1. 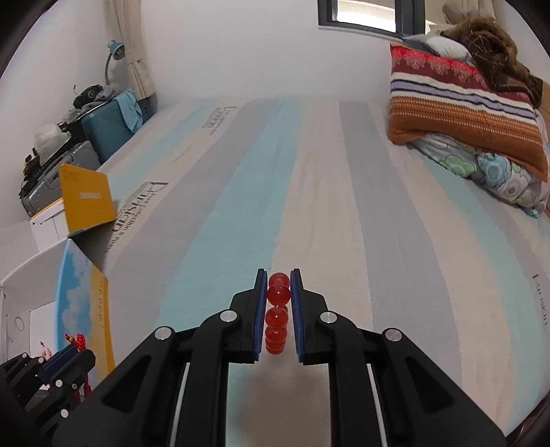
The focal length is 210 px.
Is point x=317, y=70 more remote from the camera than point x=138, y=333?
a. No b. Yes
b.
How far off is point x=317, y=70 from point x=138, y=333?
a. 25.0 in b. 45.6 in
b.
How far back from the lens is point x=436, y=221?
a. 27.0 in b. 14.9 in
b.
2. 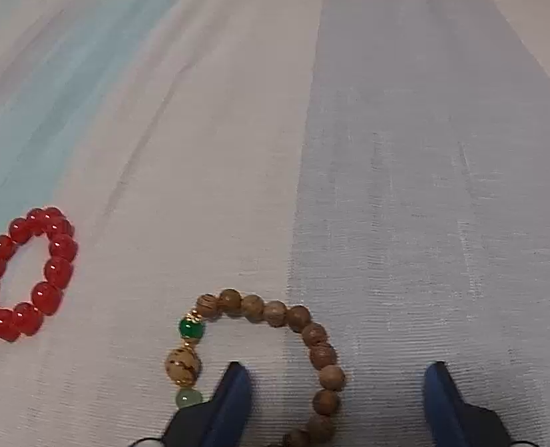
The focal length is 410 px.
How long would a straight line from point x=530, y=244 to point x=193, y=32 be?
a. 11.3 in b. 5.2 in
a.
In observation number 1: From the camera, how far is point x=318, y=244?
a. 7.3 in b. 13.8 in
b.
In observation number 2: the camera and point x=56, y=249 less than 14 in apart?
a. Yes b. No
a.
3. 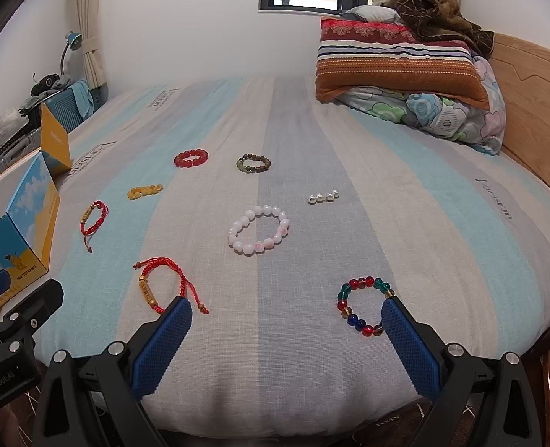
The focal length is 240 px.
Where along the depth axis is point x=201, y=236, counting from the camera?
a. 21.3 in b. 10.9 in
b.
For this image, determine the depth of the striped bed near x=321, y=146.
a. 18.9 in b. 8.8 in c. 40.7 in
a.
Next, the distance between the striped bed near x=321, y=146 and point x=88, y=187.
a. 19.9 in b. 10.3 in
a.
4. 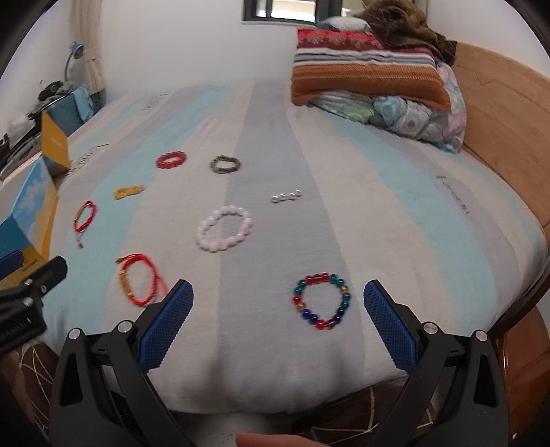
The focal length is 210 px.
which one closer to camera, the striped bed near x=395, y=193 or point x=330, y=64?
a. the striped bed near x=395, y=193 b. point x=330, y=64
a.
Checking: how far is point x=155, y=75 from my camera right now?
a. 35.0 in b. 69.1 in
a.
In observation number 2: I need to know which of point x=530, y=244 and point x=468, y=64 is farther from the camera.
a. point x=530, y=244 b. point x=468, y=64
b.
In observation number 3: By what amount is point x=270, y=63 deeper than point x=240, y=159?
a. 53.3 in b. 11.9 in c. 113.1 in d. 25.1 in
d.
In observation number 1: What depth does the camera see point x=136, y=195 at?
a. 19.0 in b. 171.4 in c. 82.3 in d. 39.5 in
a.
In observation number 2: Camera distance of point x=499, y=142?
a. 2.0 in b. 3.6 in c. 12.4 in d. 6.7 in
d.
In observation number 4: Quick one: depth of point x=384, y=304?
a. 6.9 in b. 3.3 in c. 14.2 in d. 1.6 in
b.
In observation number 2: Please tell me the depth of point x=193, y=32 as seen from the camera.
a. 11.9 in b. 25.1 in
a.
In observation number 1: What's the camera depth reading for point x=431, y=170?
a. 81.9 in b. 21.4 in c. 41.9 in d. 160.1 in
b.
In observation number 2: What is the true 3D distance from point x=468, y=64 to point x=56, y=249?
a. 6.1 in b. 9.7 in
b.
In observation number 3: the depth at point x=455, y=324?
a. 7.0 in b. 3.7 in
a.
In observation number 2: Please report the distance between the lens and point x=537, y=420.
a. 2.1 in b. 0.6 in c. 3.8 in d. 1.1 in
c.
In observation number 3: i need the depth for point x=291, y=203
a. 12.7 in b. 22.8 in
a.
